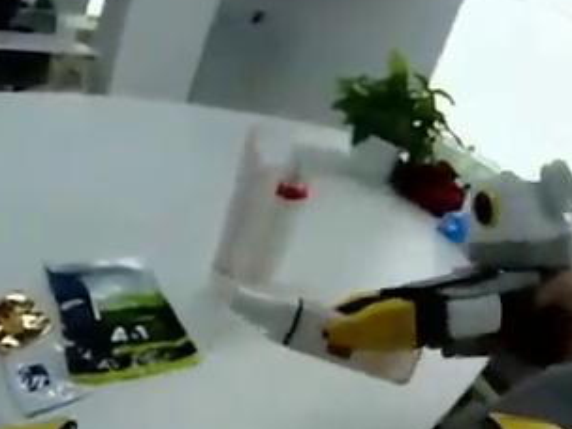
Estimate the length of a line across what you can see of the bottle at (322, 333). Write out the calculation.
Actual size ≈ 2.9 cm
Edge pixels: (314, 357), (331, 309)
Size in the image = √((331 - 314)² + (357 - 309)²) = 51 px
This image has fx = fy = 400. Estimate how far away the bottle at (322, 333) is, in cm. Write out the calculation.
Distance from the camera = focal length · actual size / size in the image = 400 · 2.9 / 51 = 22.7 cm
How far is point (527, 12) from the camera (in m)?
1.691
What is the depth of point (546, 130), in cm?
180.8
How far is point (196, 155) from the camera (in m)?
0.819
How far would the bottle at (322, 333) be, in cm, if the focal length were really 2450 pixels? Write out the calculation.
Distance from the camera = focal length · actual size / size in the image = 2450 · 2.9 / 51 = 139.3 cm
